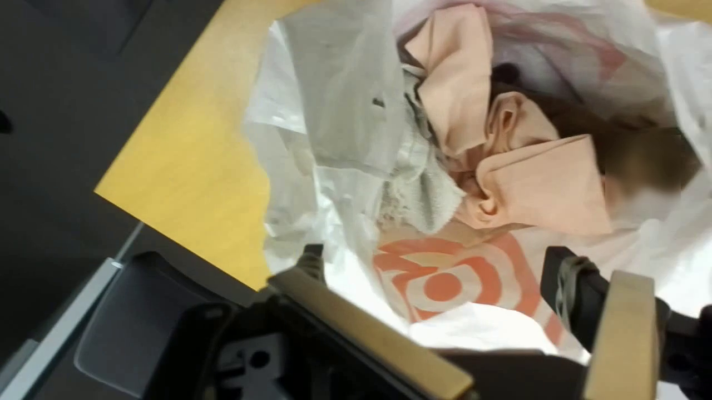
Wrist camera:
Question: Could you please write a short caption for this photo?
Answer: A robot gripper reaches towards an open white plastic bag with cloths inside, resting on a yellow surface.

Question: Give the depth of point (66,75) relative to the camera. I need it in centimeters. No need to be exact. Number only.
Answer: 183

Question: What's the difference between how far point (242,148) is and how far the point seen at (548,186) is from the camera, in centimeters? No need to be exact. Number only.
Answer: 20

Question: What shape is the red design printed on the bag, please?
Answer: It is made of round, concentric rings, like a bullseye.

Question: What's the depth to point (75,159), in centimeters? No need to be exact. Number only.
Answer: 222

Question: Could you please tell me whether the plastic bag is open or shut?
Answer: The plastic bag is open, with its contents showing.

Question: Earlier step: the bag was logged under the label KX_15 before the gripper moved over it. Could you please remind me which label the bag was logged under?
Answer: KX_15

